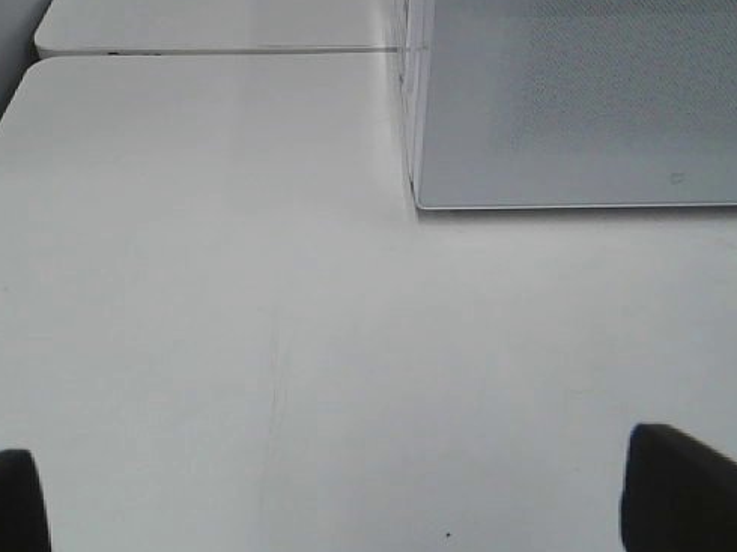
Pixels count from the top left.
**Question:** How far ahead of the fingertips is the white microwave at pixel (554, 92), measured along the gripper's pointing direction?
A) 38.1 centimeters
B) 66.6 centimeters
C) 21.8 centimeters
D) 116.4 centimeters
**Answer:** A) 38.1 centimeters

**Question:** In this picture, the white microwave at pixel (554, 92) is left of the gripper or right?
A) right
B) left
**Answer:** A) right

